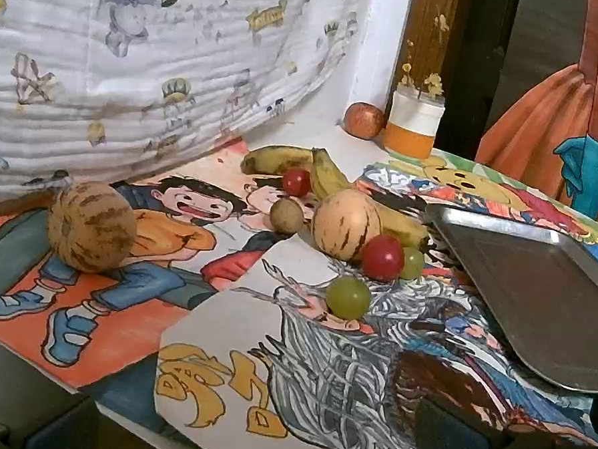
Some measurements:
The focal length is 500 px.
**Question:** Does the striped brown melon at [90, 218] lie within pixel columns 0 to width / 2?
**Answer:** yes

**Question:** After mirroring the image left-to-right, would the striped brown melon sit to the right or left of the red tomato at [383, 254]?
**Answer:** right

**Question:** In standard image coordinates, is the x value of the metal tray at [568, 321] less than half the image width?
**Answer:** no

